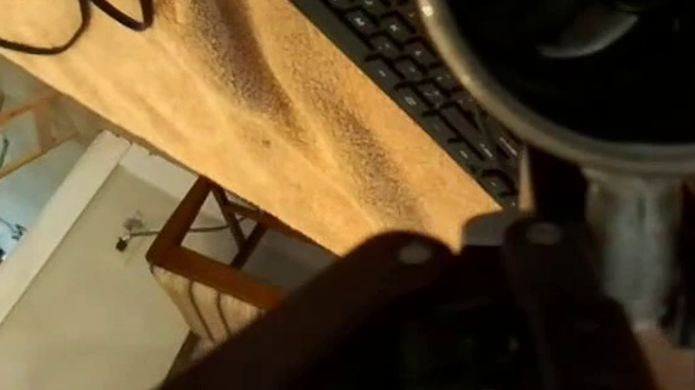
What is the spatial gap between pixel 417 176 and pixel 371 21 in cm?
15.2

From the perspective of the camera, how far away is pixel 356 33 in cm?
45.6

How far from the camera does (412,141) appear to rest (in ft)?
1.759

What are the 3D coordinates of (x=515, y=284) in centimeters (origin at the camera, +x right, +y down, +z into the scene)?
(2.1, 1.1, 11.3)

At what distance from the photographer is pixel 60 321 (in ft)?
7.763

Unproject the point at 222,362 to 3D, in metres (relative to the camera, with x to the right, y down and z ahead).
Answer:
(-0.014, 0.018, 0.103)

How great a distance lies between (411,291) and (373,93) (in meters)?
0.406

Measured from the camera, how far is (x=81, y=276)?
2.410 m

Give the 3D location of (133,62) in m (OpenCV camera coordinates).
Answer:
(-0.142, -0.089, 0.607)

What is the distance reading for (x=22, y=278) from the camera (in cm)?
237.8

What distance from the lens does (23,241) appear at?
7.888ft

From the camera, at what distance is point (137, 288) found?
243.1 centimetres

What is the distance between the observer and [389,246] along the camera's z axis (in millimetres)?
122

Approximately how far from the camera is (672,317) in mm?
141

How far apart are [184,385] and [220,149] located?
1.866 ft
